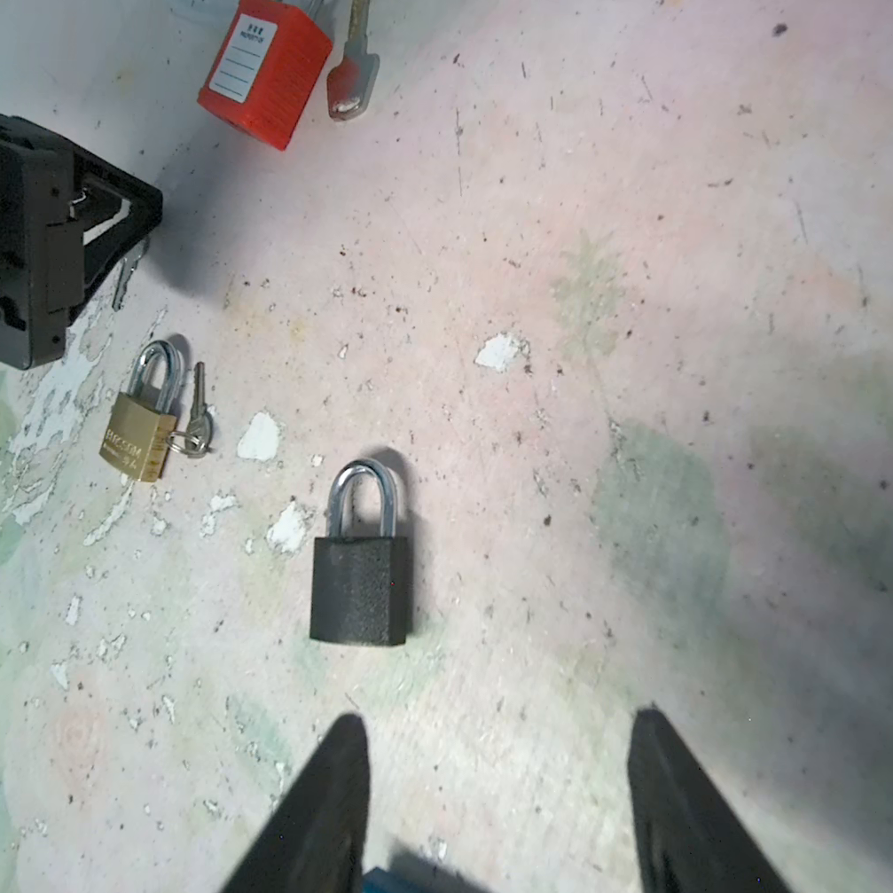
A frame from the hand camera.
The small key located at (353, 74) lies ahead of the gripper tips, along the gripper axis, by 19 centimetres.
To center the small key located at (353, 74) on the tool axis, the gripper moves 5 centimetres to the left and 9 centimetres up.
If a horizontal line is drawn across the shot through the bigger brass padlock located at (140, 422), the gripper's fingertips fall below it.
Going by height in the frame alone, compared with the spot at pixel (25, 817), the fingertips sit higher.
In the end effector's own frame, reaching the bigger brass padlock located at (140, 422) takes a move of 14 centimetres to the left, 3 centimetres down and 15 centimetres forward.
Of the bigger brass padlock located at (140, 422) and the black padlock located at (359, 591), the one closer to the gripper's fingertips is the black padlock.
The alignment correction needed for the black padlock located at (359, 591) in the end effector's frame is 4 centimetres to the left and 4 centimetres down.
